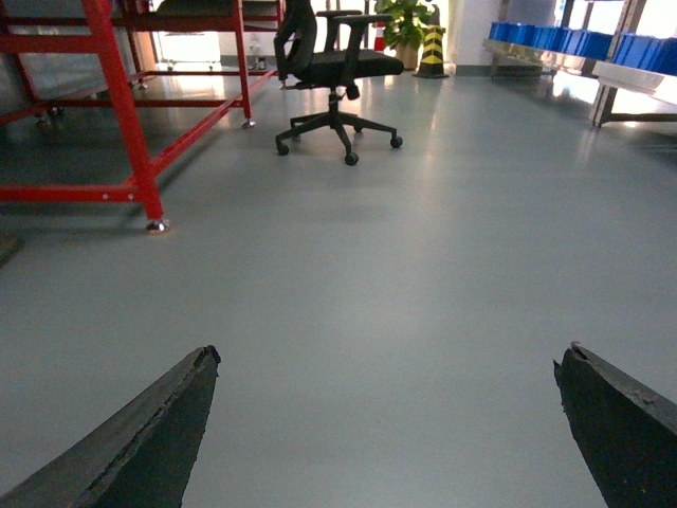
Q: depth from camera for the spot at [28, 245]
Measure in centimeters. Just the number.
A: 132.5
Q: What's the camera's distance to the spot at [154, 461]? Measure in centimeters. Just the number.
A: 7.7
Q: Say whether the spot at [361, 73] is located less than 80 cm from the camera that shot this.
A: no
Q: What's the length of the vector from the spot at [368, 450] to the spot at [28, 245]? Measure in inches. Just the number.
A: 49.6
